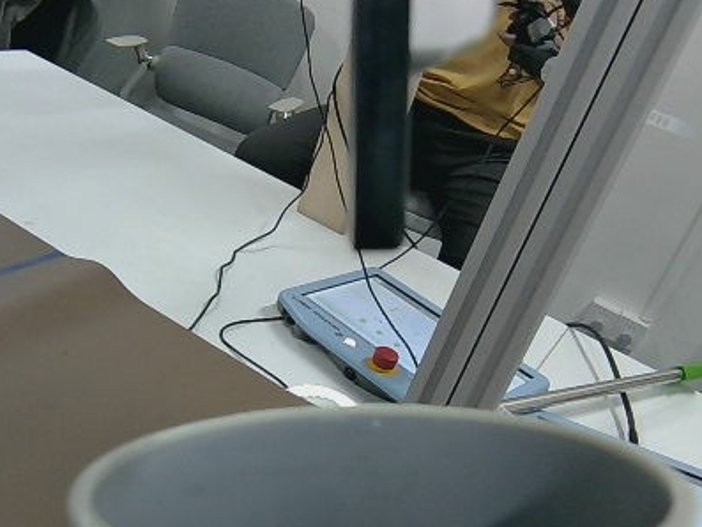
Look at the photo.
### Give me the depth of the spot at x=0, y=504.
480 mm

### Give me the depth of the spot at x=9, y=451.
522 mm

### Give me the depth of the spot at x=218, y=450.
139 mm

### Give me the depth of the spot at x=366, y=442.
148 mm

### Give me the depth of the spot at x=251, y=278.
1085 mm

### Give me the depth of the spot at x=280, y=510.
145 mm

